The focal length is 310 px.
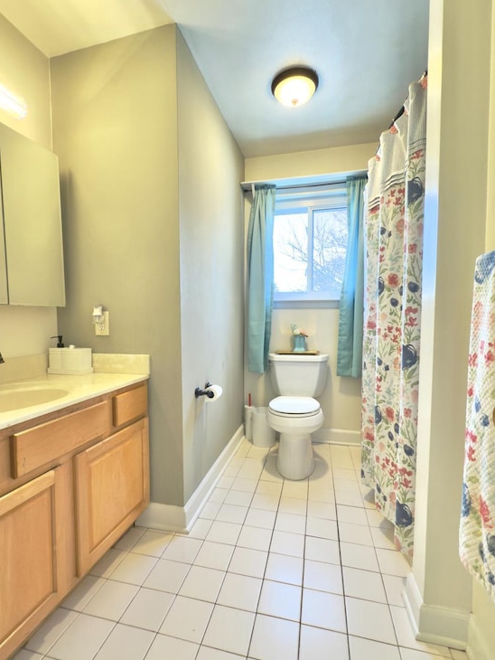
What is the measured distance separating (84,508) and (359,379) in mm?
2179

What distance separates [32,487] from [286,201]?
2613 mm

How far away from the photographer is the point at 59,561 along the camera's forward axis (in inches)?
40.1

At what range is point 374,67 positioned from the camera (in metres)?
1.77

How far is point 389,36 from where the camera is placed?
1.58 metres

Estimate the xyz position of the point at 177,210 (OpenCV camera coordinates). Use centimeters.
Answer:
(-34, -57, 146)

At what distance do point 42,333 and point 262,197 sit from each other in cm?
197

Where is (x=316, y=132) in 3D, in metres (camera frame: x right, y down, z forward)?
(0.50, -1.46, 2.35)

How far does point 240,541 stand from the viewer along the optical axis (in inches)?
58.1

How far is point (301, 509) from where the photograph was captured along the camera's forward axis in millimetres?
1740

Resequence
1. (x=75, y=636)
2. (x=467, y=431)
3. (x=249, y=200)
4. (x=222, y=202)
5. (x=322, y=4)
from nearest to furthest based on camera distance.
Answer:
(x=467, y=431) → (x=75, y=636) → (x=322, y=4) → (x=222, y=202) → (x=249, y=200)

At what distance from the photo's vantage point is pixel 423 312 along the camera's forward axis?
3.64 ft

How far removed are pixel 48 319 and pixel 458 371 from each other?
6.02ft

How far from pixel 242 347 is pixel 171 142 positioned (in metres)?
1.69

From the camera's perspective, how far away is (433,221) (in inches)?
40.9

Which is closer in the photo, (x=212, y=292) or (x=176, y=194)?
(x=176, y=194)

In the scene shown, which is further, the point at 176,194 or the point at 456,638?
the point at 176,194

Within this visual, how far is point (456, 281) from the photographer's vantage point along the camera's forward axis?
0.99 m

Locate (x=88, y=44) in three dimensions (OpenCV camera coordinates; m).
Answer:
(-0.80, -1.43, 1.54)

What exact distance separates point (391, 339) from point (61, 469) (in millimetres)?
1488

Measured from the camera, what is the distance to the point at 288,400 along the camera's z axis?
2.20 m

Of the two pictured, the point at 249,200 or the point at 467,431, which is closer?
the point at 467,431

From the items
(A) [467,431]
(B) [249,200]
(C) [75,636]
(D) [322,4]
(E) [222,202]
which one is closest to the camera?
(A) [467,431]
